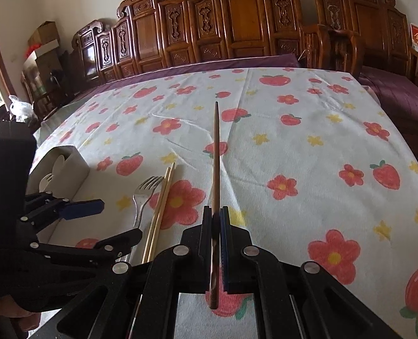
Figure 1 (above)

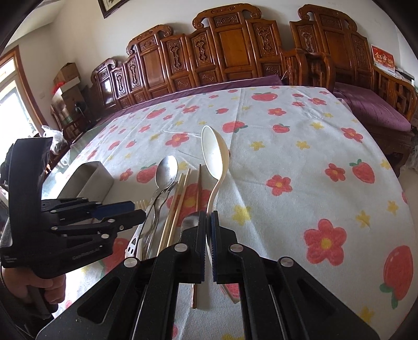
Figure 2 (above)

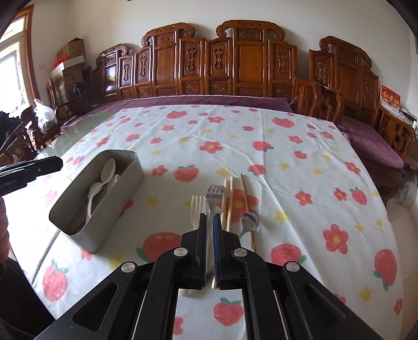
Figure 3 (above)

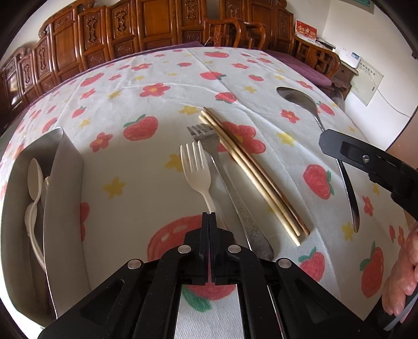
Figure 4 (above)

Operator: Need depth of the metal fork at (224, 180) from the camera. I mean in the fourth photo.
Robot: Looks like 0.16 m.
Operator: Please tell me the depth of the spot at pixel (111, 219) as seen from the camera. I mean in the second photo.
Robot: I'd estimate 0.13 m.
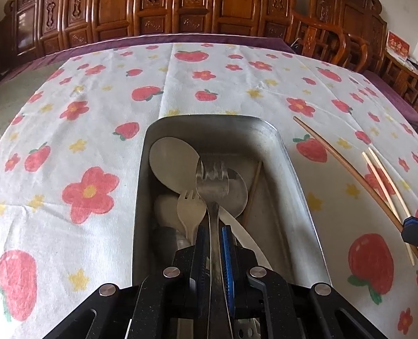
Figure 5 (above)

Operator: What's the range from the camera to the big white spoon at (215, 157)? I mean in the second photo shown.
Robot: The depth is 0.17 m.
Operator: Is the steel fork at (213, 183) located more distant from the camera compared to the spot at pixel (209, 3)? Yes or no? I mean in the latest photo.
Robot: No
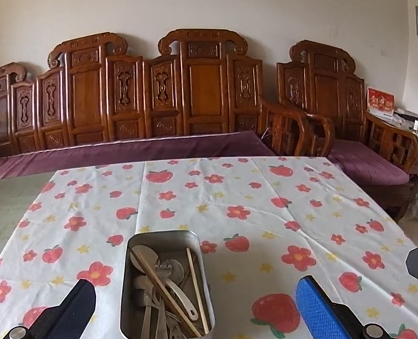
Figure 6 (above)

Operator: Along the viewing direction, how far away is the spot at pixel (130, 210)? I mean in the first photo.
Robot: I'd estimate 0.23 m.
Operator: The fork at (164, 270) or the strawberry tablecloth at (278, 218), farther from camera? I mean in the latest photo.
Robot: The farther one is the strawberry tablecloth.
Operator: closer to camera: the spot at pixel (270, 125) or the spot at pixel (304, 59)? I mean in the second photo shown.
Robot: The spot at pixel (270, 125), it seems.
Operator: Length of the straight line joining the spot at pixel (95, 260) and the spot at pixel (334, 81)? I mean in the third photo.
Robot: My estimate is 1.56 m.
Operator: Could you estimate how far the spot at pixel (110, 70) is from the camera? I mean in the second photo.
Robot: I'd estimate 1.20 m.
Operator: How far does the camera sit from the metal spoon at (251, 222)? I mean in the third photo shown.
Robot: Roughly 0.24 m.
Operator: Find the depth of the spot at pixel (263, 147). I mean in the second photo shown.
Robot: The camera is 0.26 m from the spot at pixel (263, 147).
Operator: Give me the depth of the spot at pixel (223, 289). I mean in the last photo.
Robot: 0.37 m.
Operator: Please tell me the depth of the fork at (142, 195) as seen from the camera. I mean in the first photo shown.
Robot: Estimated at 0.24 m.
